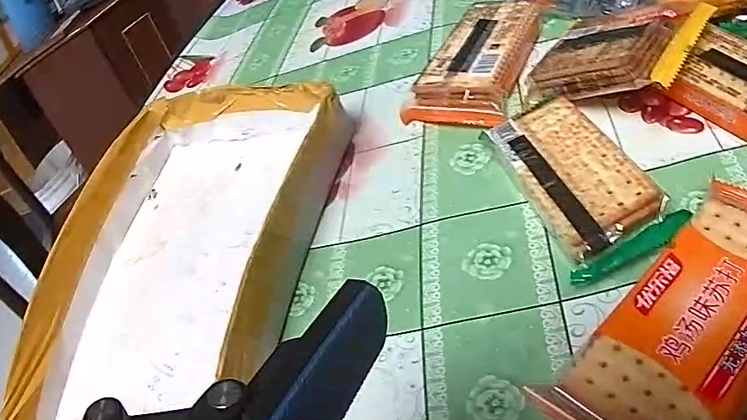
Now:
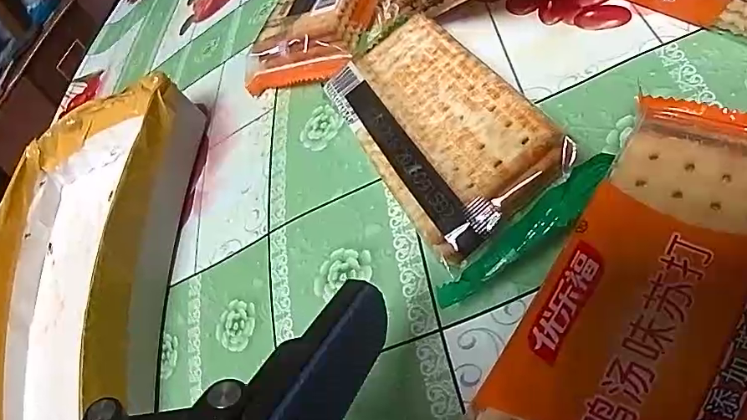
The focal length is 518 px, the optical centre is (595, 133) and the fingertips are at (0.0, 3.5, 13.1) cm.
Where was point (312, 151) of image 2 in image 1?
[461, 174]
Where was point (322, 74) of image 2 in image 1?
[476, 121]
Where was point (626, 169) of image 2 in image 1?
[700, 219]
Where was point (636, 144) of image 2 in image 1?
[708, 207]
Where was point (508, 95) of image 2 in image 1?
[629, 164]
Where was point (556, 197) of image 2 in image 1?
[653, 229]
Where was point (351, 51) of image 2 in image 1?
[501, 110]
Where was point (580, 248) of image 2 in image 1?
[670, 256]
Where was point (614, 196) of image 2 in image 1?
[692, 232]
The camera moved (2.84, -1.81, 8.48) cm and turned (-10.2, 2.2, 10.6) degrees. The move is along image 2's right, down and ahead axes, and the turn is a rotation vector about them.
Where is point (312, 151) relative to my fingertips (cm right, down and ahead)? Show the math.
Same point in image 1: (461, 174)
Lens distortion: too large to triangulate
Depth ≈ 17.4 cm
Right of the camera ≈ -10.7 cm
Down from the camera ≈ 0.7 cm
Offset = (right, down, depth) - fingertips = (-10.7, 0.7, 17.4) - (0.0, 3.5, 13.1) = (-10.7, -2.8, 4.3) cm
Would the fingertips close on that exact spot? no
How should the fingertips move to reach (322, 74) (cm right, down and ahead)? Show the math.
Same point in image 1: (476, 121)
Lens distortion: too large to triangulate
Depth ≈ 18.9 cm
Right of the camera ≈ -11.1 cm
Down from the camera ≈ -2.4 cm
Offset = (right, down, depth) - fingertips = (-11.1, -2.4, 18.9) - (0.0, 3.5, 13.1) = (-11.1, -5.9, 5.8) cm
Would the fingertips close on that exact spot? no
